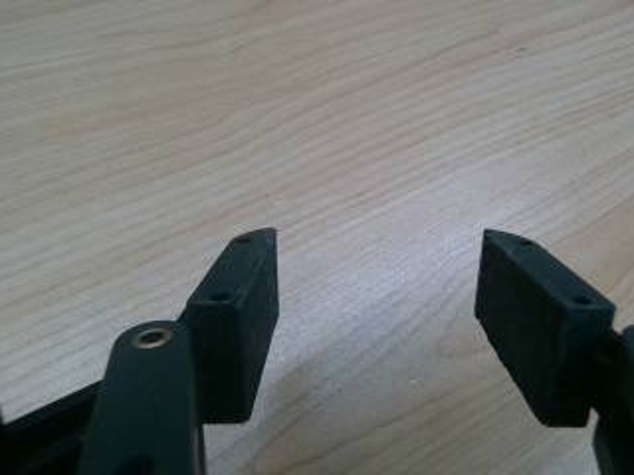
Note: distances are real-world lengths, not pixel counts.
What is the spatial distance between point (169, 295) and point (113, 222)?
0.039 m

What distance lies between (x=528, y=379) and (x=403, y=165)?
10.8cm

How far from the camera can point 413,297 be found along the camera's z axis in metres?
0.135

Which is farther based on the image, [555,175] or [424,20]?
[424,20]

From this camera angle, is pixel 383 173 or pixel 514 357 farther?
pixel 383 173

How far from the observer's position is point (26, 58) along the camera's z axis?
21.7 centimetres

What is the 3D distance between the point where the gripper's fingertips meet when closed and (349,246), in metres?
0.035

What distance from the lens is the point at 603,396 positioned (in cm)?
6.5

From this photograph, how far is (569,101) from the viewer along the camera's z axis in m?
0.194

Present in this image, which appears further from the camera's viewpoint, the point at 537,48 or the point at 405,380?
the point at 537,48

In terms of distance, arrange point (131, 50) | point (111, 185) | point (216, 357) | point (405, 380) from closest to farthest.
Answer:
point (216, 357) < point (405, 380) < point (111, 185) < point (131, 50)

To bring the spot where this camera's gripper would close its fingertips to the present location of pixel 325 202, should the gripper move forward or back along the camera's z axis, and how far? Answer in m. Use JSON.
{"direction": "forward", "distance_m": 0.046}

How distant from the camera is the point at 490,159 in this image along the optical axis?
0.565 ft

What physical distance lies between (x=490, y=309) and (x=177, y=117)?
153 mm

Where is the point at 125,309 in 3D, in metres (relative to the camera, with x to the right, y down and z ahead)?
(-0.058, 0.022, 0.134)

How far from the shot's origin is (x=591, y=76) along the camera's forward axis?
8.15 inches

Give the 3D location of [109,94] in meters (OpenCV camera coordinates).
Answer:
(-0.094, -0.065, 0.199)

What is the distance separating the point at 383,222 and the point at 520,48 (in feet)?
0.472

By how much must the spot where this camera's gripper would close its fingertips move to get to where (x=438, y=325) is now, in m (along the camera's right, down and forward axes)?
(0.022, 0.019, 0.017)

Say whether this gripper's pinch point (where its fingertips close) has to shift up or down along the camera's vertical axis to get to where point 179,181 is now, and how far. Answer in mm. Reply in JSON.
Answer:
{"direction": "up", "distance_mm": 29}

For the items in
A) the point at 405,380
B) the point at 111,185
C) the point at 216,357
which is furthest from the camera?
the point at 111,185

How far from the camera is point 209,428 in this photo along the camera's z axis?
0.114 m

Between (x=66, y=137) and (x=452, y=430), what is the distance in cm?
18.1

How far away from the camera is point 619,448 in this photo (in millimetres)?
59

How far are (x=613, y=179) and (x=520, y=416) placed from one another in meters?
0.109

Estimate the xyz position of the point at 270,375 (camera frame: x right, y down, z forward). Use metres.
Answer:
(-0.013, 0.039, 0.122)

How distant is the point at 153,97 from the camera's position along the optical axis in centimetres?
19.7
